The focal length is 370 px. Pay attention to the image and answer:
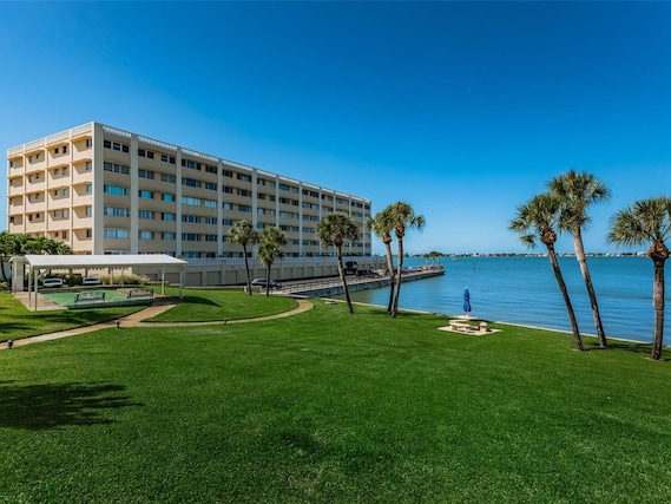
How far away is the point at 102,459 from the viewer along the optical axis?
6.29 metres

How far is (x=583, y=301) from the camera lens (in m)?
51.3

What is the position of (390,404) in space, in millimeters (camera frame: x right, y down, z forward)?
(1407, 3876, 9378)

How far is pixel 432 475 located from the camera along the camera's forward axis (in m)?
6.30

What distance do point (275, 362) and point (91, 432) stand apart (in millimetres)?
6406

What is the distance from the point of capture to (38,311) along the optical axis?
22.3 metres

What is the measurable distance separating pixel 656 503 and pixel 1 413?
12333 mm

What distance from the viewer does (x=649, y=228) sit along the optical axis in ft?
53.0

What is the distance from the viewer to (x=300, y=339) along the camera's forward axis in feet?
58.9

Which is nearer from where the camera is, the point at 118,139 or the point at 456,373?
the point at 456,373

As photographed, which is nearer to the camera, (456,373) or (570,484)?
(570,484)

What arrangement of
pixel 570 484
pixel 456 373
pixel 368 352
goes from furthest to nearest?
pixel 368 352, pixel 456 373, pixel 570 484

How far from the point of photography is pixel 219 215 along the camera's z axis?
6710 centimetres

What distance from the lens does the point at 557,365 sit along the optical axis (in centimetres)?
1432

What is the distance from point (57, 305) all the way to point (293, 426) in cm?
2470

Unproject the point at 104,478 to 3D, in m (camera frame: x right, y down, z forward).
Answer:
(-3.63, 3.55, 5.81)

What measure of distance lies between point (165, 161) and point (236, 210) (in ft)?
50.7

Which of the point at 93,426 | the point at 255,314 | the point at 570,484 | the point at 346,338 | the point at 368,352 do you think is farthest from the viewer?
the point at 255,314

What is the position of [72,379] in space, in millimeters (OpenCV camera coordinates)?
(-7330, 3554, 10335)

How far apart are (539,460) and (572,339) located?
54.7ft

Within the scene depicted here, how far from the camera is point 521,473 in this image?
6.44 m

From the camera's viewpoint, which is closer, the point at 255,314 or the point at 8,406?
the point at 8,406

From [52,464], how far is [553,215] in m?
21.2
